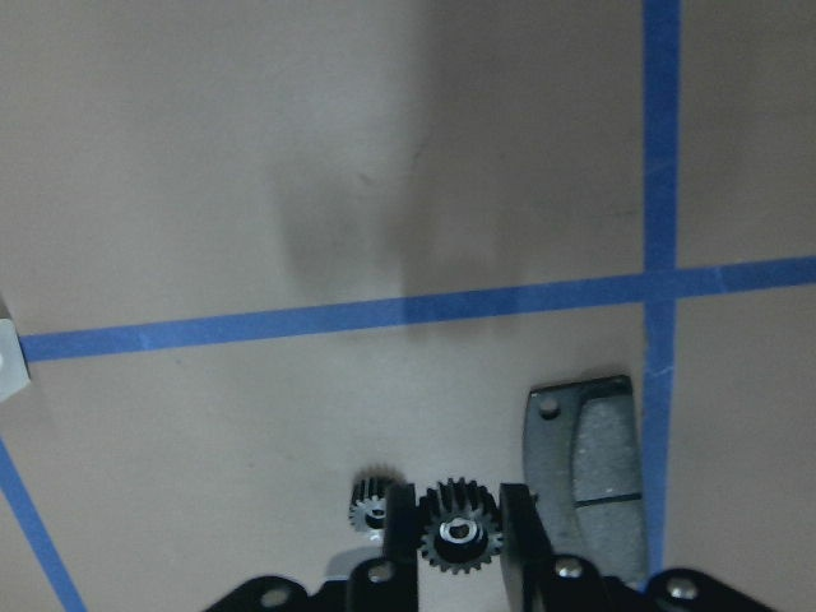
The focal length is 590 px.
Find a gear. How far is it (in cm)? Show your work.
Position in the image: (457, 510)
Opposite edges: (423, 525), (497, 525)
Span in the image = 497 − 423 = 74 px
Physical span ≈ 1.7 cm
Depth = focal length × physical span / span in the image = 590 × 1.7 / 74 = 13.6 cm
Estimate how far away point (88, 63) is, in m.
0.166
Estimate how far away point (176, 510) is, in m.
0.231
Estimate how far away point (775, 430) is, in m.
0.212
